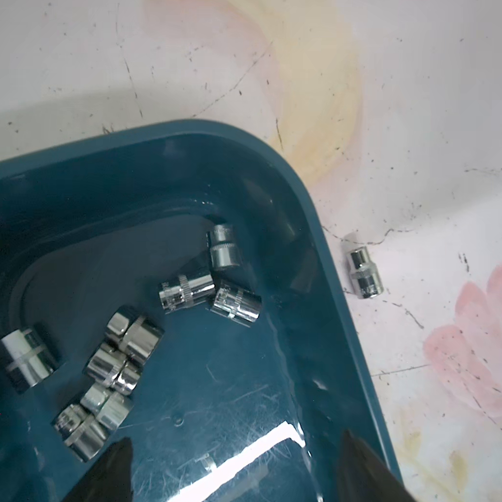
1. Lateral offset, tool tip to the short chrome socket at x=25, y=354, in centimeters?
10 cm to the left
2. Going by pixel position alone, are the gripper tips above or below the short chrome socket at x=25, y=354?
below
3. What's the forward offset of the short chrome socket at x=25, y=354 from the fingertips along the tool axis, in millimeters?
about 58 mm
